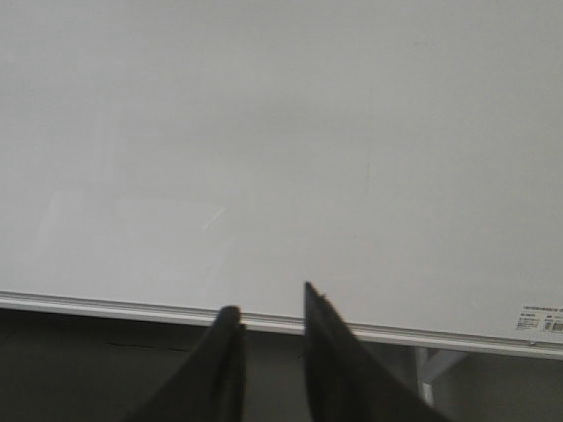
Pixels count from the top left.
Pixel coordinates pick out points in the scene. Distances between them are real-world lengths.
The Euclidean distance from the spot at (513, 316) to the spot at (32, 361) measures 89.3 cm.
In the comparison between the spot at (394, 37) and the spot at (80, 288), the closer to the camera is the spot at (394, 37).
Between the spot at (513, 316) and the spot at (252, 406), the one that comes first in depth is the spot at (513, 316).
The camera is separated from the spot at (515, 324) by 42.4 cm.
